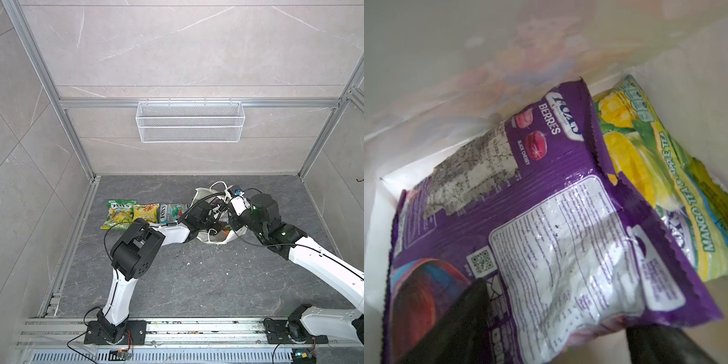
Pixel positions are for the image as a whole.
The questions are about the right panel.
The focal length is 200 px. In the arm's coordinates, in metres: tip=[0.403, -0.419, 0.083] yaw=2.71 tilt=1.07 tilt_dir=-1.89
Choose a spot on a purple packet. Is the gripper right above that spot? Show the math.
Purple packet: at (547, 195)
Going straight down, the gripper lands at: (552, 289)
Offset right in the image ≈ 0.002 m
Offset up in the image ≈ 0.035 m
Image right, in the arm's axes = (cos(yaw), sin(yaw)) = (cos(2.71), sin(2.71)) = (-0.908, 0.418)
Image up, in the arm's axes = (-sin(yaw), cos(yaw)) = (-0.418, -0.908)
Move = offset right × image right + offset up × image up = 0.002 × (-0.908, 0.418) + 0.035 × (-0.418, -0.908) = (-0.016, -0.031) m
New position = tip + move = (0.403, -0.419) + (-0.016, -0.031) = (0.387, -0.450) m
Length of the move = √((-0.016)² + (-0.031)²) = 0.035 m
Lined up (within 0.02 m)? 0.035 ≥ 0.02, so no
